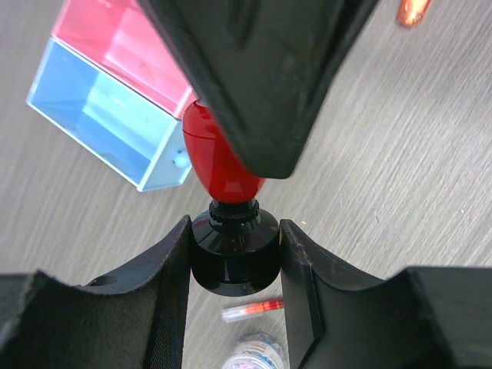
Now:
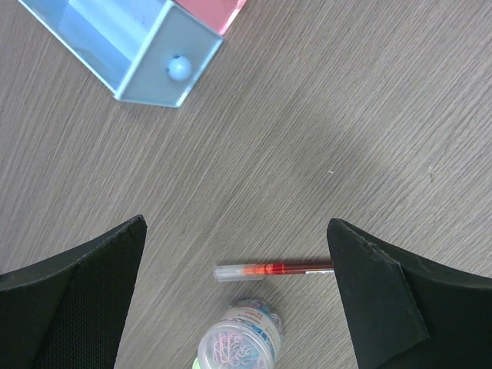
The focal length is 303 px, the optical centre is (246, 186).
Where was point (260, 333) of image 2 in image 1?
[266, 360]
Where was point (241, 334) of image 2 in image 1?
[250, 364]
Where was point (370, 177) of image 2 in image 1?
[334, 223]
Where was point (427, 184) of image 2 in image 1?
[375, 224]
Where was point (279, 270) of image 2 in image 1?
[274, 305]
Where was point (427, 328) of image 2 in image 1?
on the gripper
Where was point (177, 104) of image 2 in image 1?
[180, 183]
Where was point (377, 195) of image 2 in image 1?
[341, 236]
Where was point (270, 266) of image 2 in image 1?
[267, 303]
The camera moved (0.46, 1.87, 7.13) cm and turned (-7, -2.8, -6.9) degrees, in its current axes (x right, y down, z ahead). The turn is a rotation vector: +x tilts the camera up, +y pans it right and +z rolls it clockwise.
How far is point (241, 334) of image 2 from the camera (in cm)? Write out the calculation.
In image 1: (250, 364)
Lens distortion: small
Corrected for the turn = (250, 364) rotated by (7, 2.8, 6.9) degrees = (246, 318)
Parallax in y = 318 − 334 = -16 px
Pixels from centre = 318 − 186 = 132 px
Depth = (focal length × move down − pixels from centre × move ahead) / parallax = (303 × 1.87 − 132 × 7.13) / (-16) = (566.61 − 941.16) / (-16) = -374.55 / (-16) = 23.4 cm
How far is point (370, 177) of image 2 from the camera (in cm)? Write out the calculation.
In image 1: (334, 223)
Lens distortion: small
Corrected for the turn = (334, 223) rotated by (7, 2.8, 6.9) degrees = (346, 197)
Parallax in x = 346 − 370 = -24 px
Pixels from centre = 346 − 246 = 100 px
Depth = (focal length × move right − pixels from centre × move ahead) / parallax = (303 × 0.46 − 100 × 7.13) / (-24) = (139.38 − 713) / (-24) = -573.62 / (-24) = 23.9 cm
